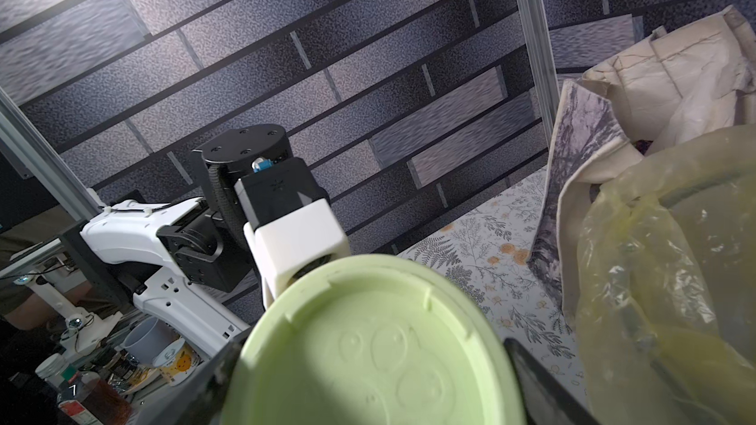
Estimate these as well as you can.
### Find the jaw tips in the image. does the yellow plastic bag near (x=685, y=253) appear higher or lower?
Higher

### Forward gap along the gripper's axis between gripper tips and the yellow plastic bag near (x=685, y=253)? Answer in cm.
About 8.8 cm

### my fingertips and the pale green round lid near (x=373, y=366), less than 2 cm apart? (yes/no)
Yes

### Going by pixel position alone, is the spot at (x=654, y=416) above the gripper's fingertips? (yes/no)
No

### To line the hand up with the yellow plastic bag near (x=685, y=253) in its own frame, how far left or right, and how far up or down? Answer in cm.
Right by 19.5 cm, down by 3.0 cm

